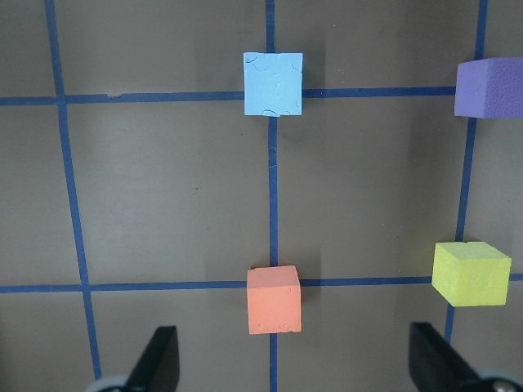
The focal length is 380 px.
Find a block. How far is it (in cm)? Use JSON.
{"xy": [271, 73], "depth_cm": 37.9}
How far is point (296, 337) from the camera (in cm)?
51.3
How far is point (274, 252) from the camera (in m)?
0.485
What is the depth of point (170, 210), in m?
0.471
